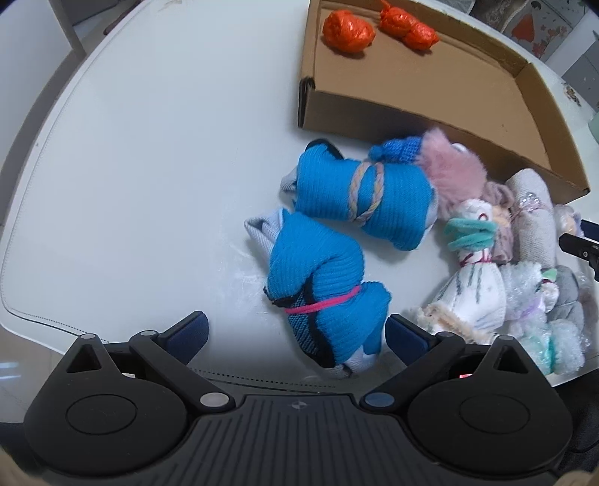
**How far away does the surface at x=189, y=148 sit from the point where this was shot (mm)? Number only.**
190

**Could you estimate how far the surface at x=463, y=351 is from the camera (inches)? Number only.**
3.2

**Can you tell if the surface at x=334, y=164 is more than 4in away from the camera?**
Yes.

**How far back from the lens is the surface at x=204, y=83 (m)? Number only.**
0.207

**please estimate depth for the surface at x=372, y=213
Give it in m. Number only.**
0.145

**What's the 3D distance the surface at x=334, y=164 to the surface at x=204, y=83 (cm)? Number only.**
15.8

